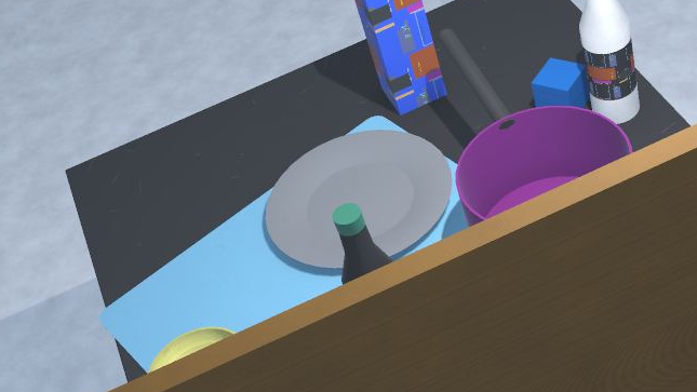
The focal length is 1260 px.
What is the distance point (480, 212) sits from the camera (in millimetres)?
1519

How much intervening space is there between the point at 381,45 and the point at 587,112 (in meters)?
0.310

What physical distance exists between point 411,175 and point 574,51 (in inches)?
11.91

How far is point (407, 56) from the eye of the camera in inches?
65.46

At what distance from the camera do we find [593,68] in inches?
60.93

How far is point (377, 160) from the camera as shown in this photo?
1.657m

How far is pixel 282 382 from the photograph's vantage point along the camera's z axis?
0.833 metres

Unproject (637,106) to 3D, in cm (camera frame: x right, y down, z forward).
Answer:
(36.6, -11.4, 159.7)

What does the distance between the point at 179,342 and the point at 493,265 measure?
28.60 inches

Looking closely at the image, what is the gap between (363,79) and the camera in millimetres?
1796

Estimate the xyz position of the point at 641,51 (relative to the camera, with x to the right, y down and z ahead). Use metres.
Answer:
(0.630, -0.312, 2.709)

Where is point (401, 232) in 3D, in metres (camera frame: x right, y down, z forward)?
(0.065, 0.045, 1.544)

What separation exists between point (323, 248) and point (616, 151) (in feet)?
1.230

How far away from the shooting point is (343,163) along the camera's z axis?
1669mm

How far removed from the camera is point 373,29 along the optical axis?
1.626 meters

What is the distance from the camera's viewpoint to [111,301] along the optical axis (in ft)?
5.267

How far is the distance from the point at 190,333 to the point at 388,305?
701 mm
